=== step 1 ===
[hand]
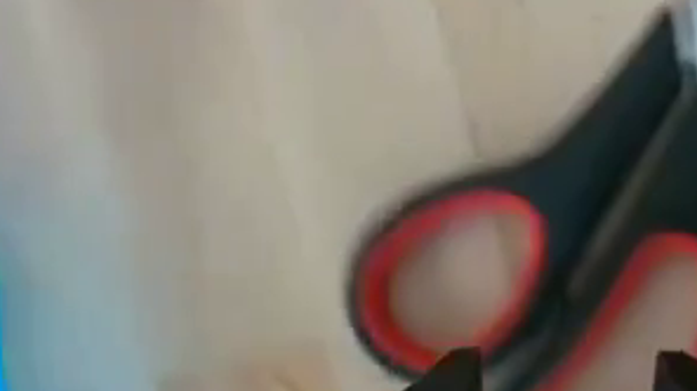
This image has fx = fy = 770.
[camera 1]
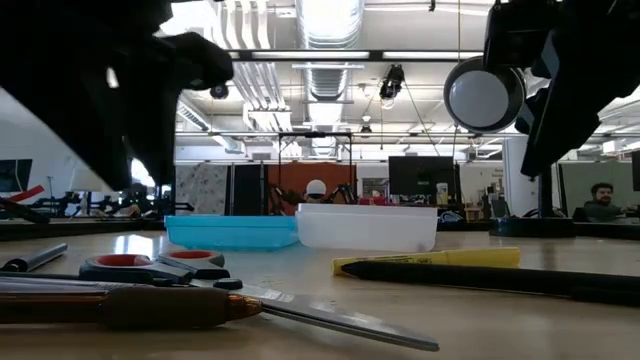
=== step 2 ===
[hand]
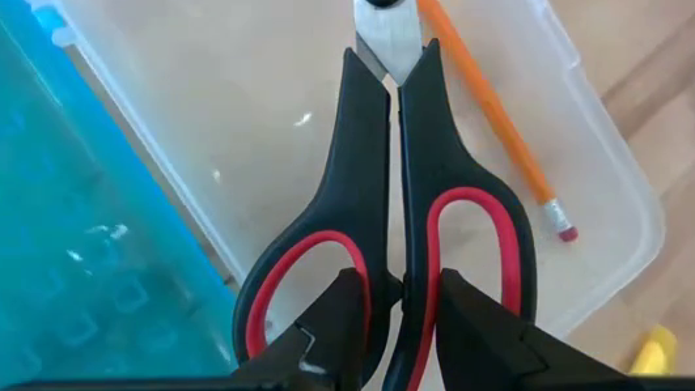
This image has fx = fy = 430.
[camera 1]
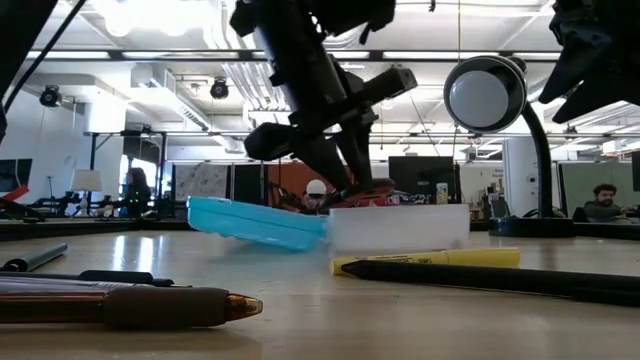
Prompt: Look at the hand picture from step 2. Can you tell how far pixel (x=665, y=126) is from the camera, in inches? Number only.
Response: 7.9

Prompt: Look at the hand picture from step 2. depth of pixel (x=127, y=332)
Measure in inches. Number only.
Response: 5.5

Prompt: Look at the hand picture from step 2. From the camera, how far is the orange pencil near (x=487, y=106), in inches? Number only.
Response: 7.0

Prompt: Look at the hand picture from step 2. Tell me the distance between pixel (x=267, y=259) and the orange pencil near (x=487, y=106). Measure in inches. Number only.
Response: 4.6

